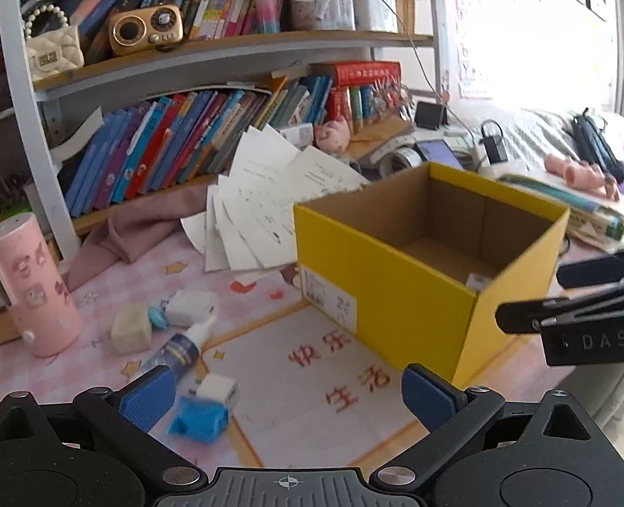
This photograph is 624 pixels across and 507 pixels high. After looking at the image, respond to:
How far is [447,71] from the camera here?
855 mm

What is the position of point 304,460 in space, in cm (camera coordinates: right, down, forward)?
(-0.4, 15.9, 25.1)

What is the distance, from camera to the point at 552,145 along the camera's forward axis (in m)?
1.340

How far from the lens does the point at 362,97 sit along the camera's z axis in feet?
3.042

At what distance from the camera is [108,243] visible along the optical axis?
564 millimetres

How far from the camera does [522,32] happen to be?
1.365m

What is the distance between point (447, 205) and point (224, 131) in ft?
1.613

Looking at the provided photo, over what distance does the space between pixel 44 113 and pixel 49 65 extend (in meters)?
0.280

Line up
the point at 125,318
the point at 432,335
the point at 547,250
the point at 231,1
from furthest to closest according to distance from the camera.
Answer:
the point at 231,1, the point at 125,318, the point at 547,250, the point at 432,335

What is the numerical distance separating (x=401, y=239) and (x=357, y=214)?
10.8cm

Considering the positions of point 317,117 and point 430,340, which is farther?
point 317,117

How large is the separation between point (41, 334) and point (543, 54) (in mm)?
2309

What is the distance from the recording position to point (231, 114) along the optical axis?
73.4 cm

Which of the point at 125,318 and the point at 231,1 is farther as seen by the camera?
the point at 231,1

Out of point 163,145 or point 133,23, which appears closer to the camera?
point 133,23

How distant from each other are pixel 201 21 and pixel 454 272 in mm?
661

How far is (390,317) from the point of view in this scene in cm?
31.1

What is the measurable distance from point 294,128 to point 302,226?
45.5 centimetres

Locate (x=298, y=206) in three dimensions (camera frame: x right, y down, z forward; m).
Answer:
(-0.013, -0.048, 0.372)

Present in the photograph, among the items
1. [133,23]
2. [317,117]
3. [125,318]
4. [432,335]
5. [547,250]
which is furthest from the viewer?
[317,117]

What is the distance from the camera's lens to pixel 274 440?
0.269m

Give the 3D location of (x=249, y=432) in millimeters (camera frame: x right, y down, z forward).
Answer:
(-51, 148, 276)

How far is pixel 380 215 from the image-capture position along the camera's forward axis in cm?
46.6
